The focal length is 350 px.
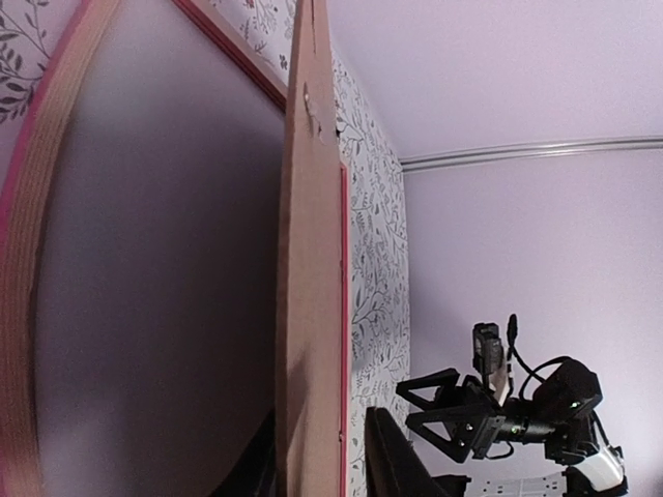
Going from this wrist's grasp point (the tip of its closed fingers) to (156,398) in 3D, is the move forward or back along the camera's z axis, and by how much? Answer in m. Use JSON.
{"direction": "forward", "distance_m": 0.060}

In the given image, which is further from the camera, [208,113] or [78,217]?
[208,113]

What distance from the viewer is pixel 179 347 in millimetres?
175

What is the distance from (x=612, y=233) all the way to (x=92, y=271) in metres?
1.001

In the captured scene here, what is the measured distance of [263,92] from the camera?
0.277 m

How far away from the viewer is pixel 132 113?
0.154 metres

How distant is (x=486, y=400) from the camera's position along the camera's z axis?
331 mm

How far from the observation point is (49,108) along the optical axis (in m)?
0.110

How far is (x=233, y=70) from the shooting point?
0.238m

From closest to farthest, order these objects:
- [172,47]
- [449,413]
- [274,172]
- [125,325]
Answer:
[125,325]
[172,47]
[274,172]
[449,413]

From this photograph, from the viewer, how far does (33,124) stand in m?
0.103

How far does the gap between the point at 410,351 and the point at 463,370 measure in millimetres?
141

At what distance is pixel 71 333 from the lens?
0.384 ft

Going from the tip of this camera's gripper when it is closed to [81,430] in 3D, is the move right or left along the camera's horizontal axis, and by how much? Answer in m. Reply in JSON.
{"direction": "left", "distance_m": 0.106}

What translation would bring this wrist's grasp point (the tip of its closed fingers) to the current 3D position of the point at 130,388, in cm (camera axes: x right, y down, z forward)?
(-9.5, 1.7, 4.7)

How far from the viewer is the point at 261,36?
0.279 meters

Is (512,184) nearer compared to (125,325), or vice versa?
(125,325)

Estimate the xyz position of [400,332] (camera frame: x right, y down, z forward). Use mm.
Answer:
(146, 181, 693)

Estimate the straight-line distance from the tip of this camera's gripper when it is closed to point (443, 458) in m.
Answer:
0.868

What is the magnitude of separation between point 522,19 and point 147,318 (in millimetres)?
597

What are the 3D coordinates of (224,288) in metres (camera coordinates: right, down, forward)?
(-0.066, 0.028, 0.216)

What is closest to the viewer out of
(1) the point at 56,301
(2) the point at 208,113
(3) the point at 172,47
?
(1) the point at 56,301

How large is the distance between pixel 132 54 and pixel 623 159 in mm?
1067

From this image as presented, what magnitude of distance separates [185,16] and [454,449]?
44.4 centimetres

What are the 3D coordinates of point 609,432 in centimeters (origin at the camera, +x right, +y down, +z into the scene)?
(70.1, 47.0, 59.7)

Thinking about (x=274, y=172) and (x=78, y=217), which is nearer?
(x=78, y=217)

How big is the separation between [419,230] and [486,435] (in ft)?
2.087
